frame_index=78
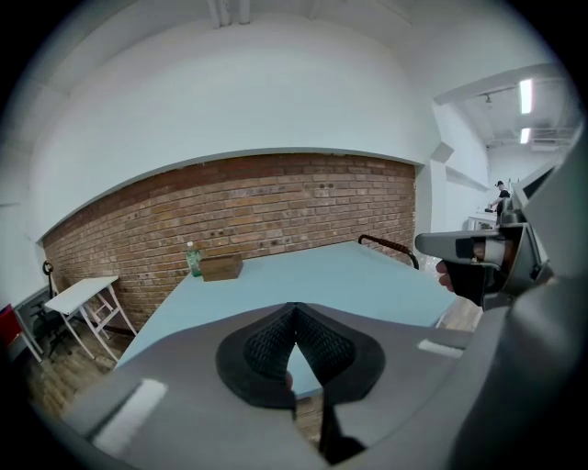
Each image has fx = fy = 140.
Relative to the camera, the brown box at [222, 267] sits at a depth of 634 millimetres.
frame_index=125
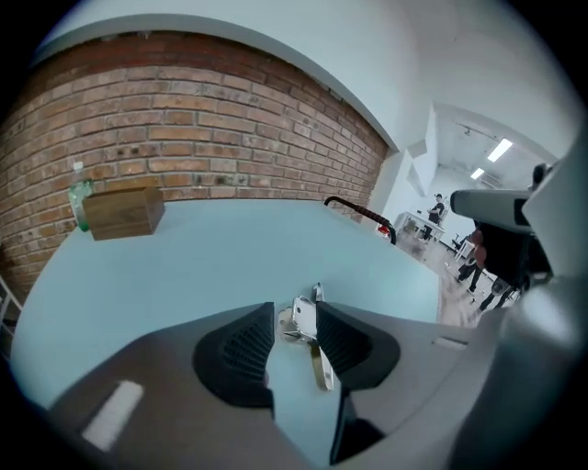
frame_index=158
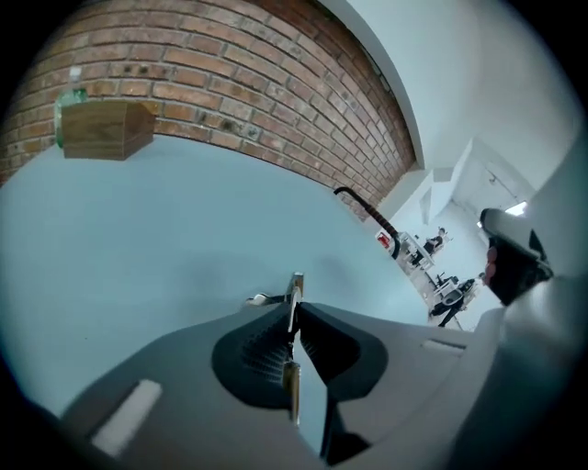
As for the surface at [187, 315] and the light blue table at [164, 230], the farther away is the light blue table at [164, 230].
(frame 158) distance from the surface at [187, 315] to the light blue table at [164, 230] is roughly 107 millimetres
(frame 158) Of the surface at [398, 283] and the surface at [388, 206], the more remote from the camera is the surface at [388, 206].
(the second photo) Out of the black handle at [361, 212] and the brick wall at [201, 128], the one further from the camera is the black handle.
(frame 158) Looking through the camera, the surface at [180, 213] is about 164 millimetres away.
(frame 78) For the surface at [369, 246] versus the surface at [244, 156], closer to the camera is the surface at [244, 156].
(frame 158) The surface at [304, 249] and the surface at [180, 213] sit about 211 millimetres from each other.
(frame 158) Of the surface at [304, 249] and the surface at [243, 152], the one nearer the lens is the surface at [304, 249].
